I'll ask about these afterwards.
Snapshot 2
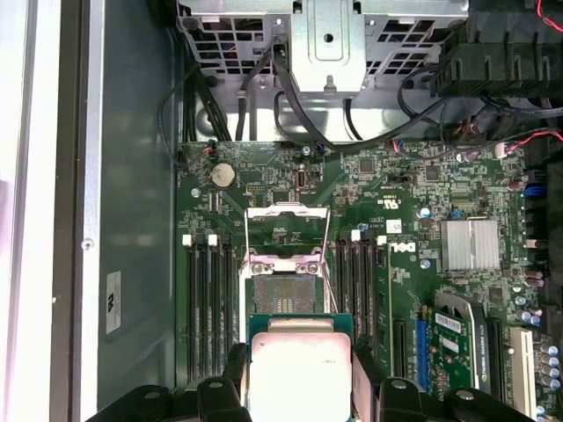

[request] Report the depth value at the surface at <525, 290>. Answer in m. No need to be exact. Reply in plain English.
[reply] The distance from the camera to the surface at <525, 290> is 0.30 m.
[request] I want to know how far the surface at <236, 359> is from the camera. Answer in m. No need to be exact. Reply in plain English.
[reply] Measured from the camera, the surface at <236, 359> is 0.12 m away.
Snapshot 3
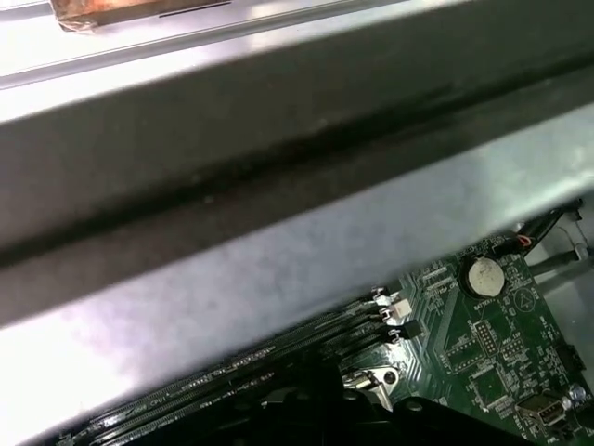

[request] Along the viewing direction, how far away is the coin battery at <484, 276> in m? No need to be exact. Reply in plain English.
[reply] The depth at the coin battery at <484, 276> is 0.18 m.
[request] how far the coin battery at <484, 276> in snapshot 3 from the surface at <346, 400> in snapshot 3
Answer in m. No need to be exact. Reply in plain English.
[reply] The distance of the coin battery at <484, 276> in snapshot 3 from the surface at <346, 400> in snapshot 3 is about 0.11 m.
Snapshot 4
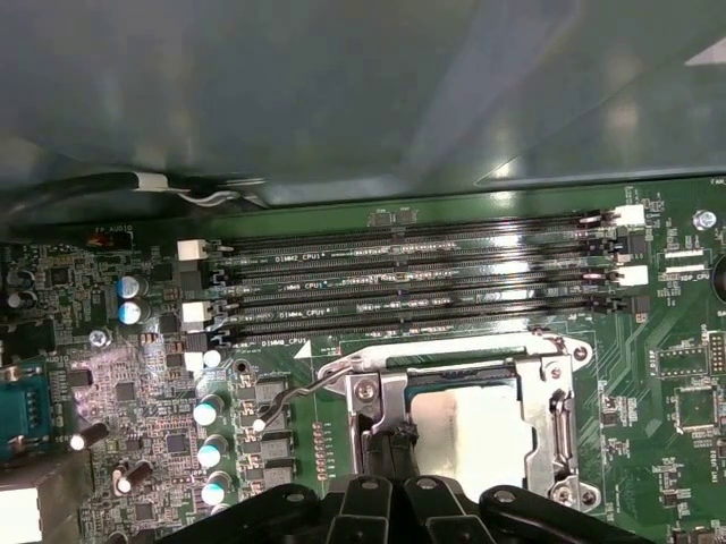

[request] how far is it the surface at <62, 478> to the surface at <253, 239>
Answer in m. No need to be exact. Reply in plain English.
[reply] The surface at <62, 478> and the surface at <253, 239> sit about 0.10 m from each other.
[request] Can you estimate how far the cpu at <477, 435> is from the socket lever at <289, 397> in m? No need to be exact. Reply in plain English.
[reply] A string stretched from the socket lever at <289, 397> to the cpu at <477, 435> would measure 0.07 m.
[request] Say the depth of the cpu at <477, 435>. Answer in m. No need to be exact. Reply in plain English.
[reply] Judging by eye, the cpu at <477, 435> is 0.16 m from the camera.
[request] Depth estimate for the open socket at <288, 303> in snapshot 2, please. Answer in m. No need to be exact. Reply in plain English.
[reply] Measured from the camera, the open socket at <288, 303> in snapshot 2 is 0.29 m away.
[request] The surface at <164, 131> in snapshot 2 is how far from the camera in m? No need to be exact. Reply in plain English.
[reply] Along the camera's viewing axis, the surface at <164, 131> in snapshot 2 is 0.27 m out.
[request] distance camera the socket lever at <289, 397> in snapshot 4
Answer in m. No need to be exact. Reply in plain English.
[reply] Relative to the camera, the socket lever at <289, 397> in snapshot 4 sits at a depth of 0.17 m.
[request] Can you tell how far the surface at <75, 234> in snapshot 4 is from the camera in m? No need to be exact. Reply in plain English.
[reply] Along the camera's viewing axis, the surface at <75, 234> in snapshot 4 is 0.14 m out.
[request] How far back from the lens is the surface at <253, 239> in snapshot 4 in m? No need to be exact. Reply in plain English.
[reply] Judging by eye, the surface at <253, 239> in snapshot 4 is 0.16 m from the camera.
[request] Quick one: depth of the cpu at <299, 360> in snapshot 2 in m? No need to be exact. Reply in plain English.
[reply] Relative to the camera, the cpu at <299, 360> in snapshot 2 sits at a depth of 0.13 m.
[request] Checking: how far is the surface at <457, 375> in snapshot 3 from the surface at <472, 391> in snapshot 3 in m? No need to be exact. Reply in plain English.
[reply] Measured in 3D, the distance from the surface at <457, 375> in snapshot 3 to the surface at <472, 391> in snapshot 3 is 0.01 m.
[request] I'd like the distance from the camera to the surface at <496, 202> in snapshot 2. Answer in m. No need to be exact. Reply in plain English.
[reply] The surface at <496, 202> in snapshot 2 has a depth from the camera of 0.30 m.
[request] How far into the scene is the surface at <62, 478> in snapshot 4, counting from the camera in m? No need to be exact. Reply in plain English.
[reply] The picture puts the surface at <62, 478> in snapshot 4 at a depth of 0.15 m.
